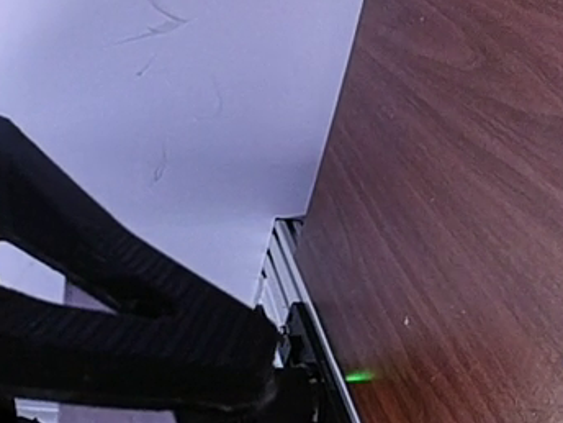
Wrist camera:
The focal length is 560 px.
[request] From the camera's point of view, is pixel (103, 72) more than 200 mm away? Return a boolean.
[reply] True
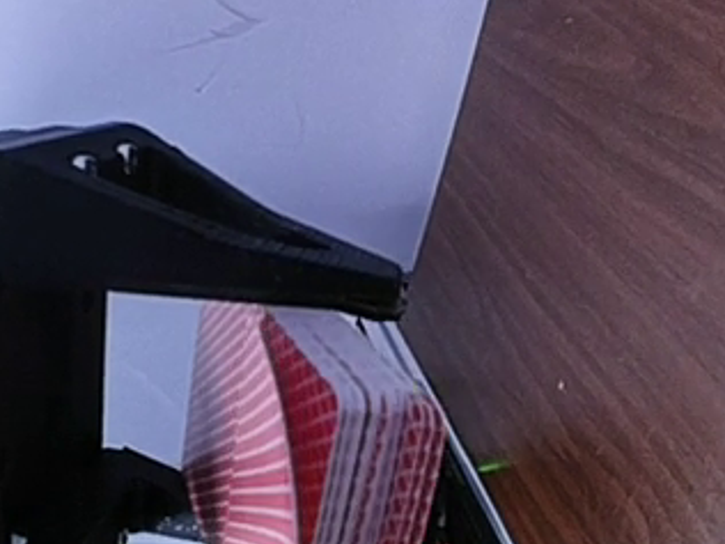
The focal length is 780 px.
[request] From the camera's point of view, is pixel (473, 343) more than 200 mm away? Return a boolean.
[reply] True
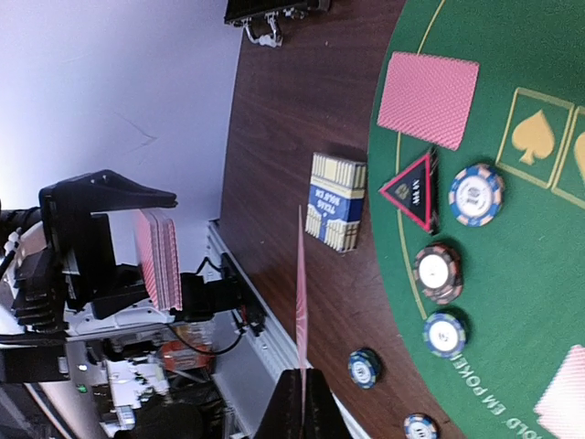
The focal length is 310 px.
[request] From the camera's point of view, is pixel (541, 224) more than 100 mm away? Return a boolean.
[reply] True
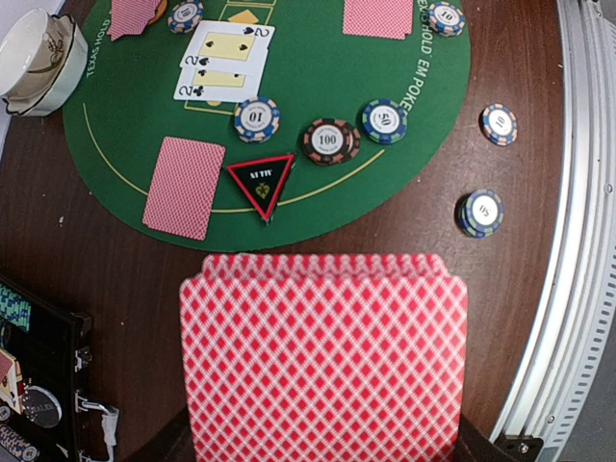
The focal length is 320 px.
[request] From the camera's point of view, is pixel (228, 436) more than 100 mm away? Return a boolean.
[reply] False
